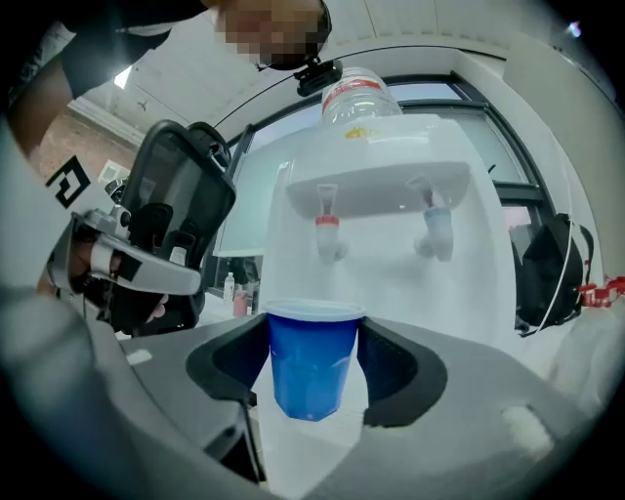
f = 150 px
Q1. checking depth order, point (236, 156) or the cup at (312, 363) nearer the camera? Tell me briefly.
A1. The cup at (312, 363).

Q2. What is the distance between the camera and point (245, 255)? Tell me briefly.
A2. Its depth is about 3.6 ft.

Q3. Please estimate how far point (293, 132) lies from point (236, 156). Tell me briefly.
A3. About 2.6 ft, straight-line.

